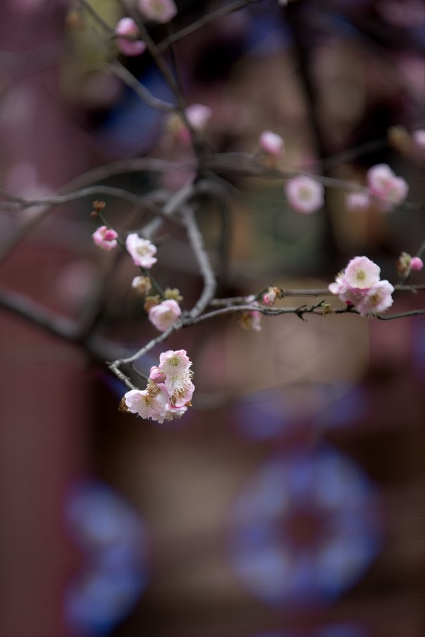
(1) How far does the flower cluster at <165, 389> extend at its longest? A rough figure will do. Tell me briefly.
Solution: Lengthwise, the flower cluster at <165, 389> comes in at around 48 millimetres.
